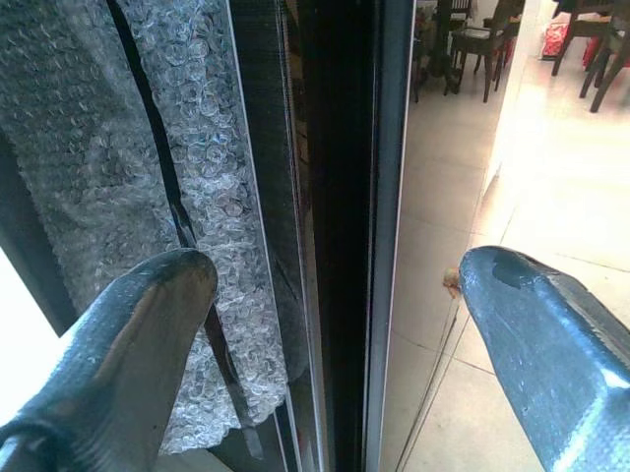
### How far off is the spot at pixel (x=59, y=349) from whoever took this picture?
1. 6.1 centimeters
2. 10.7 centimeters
1. 6.1 centimeters

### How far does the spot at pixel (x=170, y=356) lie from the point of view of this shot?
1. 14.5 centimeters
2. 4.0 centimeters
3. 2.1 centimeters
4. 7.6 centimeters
4. 7.6 centimeters

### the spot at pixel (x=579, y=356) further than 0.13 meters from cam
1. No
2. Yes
1. No

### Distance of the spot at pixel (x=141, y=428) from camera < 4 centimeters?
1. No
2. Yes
1. No

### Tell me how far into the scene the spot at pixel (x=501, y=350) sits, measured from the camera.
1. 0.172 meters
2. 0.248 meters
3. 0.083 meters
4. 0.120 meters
3. 0.083 meters

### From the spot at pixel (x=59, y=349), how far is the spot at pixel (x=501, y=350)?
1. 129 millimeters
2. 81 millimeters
2. 81 millimeters

